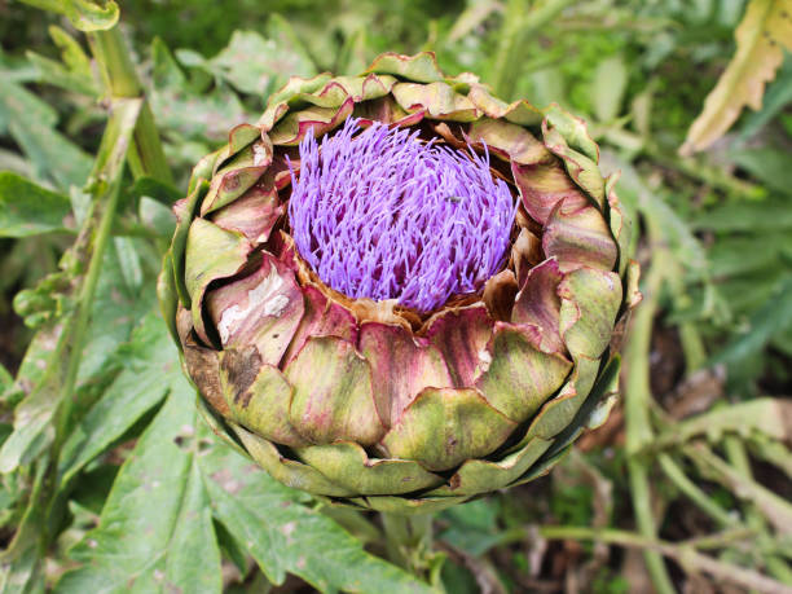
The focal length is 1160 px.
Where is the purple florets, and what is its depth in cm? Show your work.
Position in the image: (397, 215)
Opposite edges: (294, 189), (506, 243)
Size in the image = √((506 - 294)² + (243 - 189)²) = 219 px
Real size ≈ 4.8 cm
Distance from the camera = focal length · real size / size in the image = 1160 · 4.8 / 219 = 25.4 cm
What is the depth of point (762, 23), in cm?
30.5
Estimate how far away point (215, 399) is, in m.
0.239
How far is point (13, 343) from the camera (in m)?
0.391
